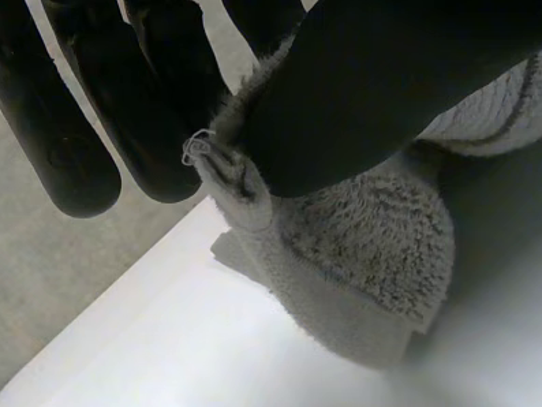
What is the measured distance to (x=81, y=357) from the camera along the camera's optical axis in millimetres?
492

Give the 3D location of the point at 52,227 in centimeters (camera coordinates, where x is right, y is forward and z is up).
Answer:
(-24.7, 58.8, -2.7)

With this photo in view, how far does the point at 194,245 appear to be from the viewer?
531 millimetres

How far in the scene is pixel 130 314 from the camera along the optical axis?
49.1cm

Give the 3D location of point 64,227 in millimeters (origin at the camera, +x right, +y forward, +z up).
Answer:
(-235, 593, -27)

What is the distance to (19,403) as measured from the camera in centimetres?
50.4

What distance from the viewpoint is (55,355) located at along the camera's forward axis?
1.783 ft

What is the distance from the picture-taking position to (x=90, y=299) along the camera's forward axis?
0.61 meters

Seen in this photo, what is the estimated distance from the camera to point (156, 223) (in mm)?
630

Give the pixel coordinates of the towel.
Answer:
(363,247)

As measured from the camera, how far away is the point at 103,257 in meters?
0.61
